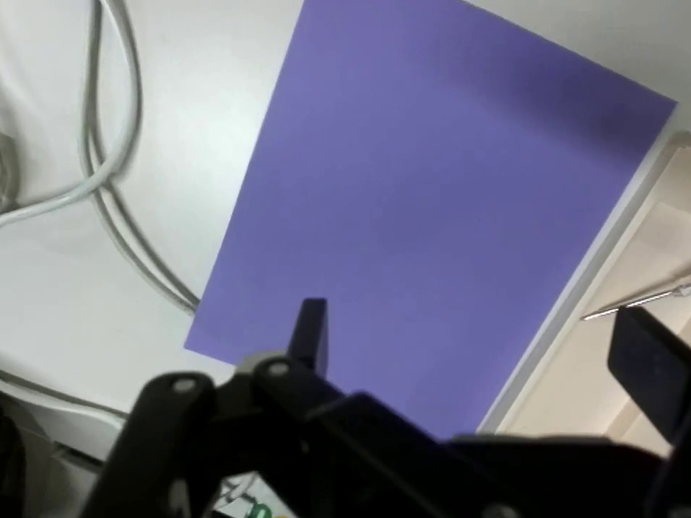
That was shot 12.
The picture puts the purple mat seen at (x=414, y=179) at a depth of forty centimetres.
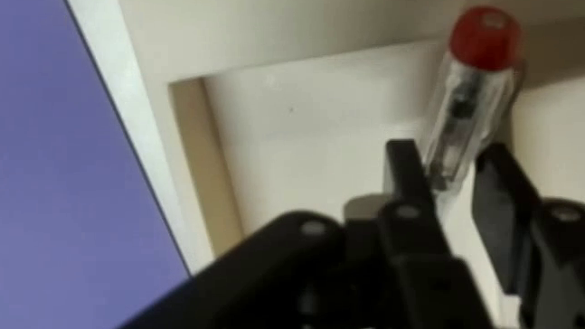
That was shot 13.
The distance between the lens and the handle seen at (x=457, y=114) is fifteen centimetres.
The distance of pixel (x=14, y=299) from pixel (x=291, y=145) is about twelve centimetres.
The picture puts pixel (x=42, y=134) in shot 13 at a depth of twenty-two centimetres.
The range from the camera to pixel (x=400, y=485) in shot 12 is eight centimetres.
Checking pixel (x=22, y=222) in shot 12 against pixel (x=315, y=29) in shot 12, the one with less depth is pixel (x=315, y=29) in shot 12.
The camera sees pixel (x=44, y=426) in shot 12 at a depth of fifty-five centimetres.
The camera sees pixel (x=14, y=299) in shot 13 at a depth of twenty-six centimetres.
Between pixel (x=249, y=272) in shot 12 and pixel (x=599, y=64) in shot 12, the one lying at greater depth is pixel (x=249, y=272) in shot 12.
